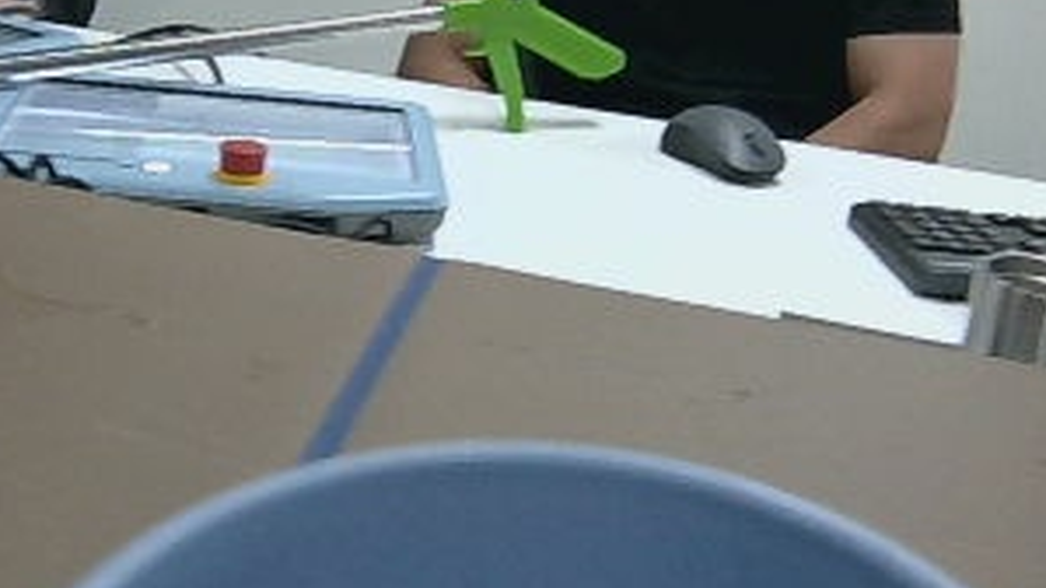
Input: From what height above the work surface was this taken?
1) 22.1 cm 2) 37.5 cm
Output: 1)
